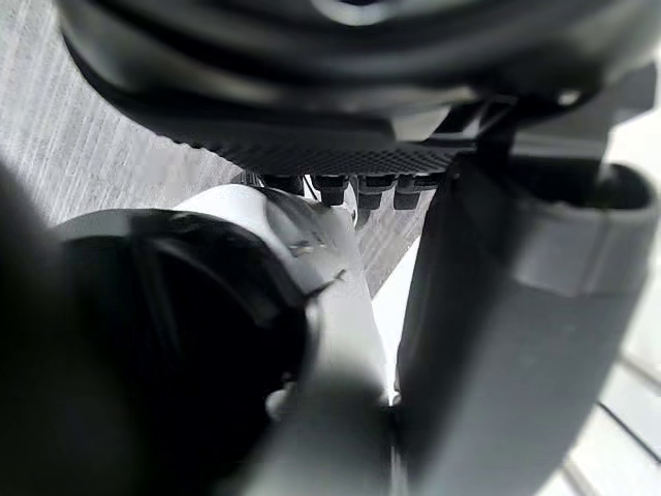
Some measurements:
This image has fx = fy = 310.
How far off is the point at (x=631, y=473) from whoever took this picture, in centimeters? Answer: 20.0 centimeters.
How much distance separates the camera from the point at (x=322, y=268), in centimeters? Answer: 8.6 centimeters.
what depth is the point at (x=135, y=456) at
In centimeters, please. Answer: 5.7 centimeters.
